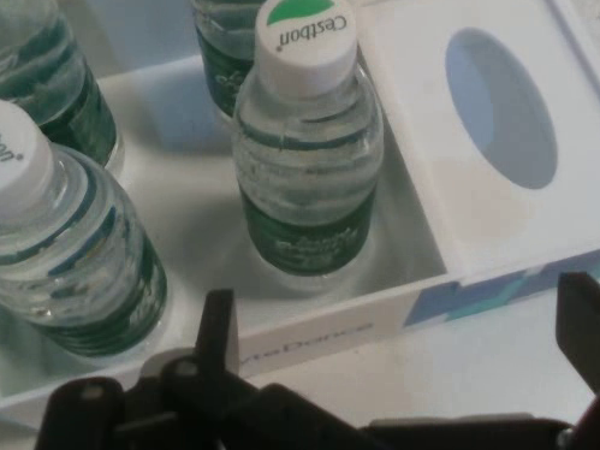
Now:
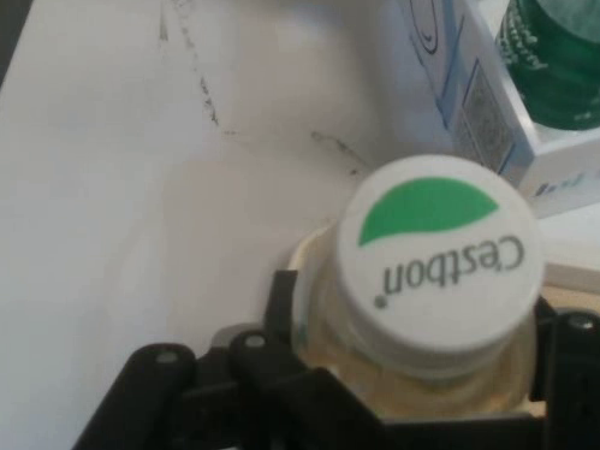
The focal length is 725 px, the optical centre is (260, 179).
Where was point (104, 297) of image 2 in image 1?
out of view
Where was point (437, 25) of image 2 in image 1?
out of view
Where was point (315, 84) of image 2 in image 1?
out of view
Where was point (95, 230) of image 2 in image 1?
out of view
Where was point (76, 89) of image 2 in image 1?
out of view
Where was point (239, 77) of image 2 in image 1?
out of view
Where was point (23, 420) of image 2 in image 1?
out of view
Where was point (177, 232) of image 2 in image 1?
out of view
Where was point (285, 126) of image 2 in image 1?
out of view
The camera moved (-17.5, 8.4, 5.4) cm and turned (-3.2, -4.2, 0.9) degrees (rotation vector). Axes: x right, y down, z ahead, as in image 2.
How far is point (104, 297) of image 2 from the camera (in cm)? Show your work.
In image 1: out of view, so can't triangulate
Estimated depth ~ 32.2 cm
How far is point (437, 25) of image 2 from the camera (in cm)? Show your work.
In image 1: out of view, so can't triangulate
Estimated depth ~ 31.2 cm
